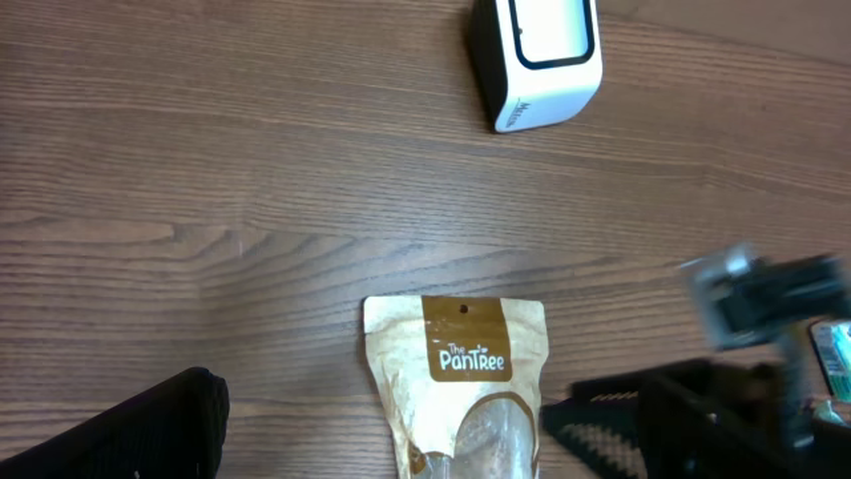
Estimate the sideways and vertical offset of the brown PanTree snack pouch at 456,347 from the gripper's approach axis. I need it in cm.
right by 2.1, then down by 13.6
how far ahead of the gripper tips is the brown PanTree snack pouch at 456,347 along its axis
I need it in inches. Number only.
7.0
